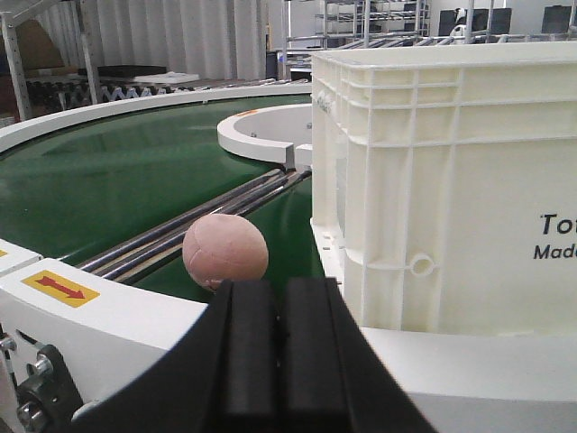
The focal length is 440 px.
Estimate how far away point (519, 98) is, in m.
0.275
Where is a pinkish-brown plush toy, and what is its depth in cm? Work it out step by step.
Location: (223, 245)
Opposite edges: (183, 259), (263, 239)
Apparent span = sqrt((263 - 183)^2 + (259 - 239)^2) = 82 px
Physical span: about 7.4 cm
Depth = focal length * physical span / apparent span = 440 * 7.4 / 82 = 39.7 cm
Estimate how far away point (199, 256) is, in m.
0.387
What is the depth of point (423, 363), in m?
0.288
